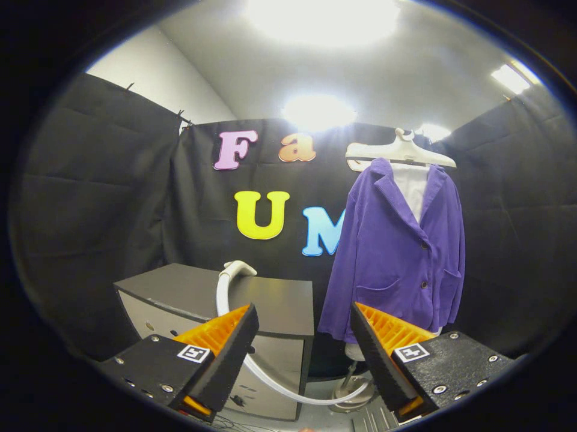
[request] Relative to the camera, is the point at (216, 87) farther off than the point at (222, 229)? Reply YES or NO.
[reply] YES
[request] From the camera, how far is the point at (456, 234)? No need to be exact.
[reply] 43 centimetres
[request] Next, the distance between the point at (216, 87) and the point at (222, 229). No need to be exact.
[reply] 261 centimetres
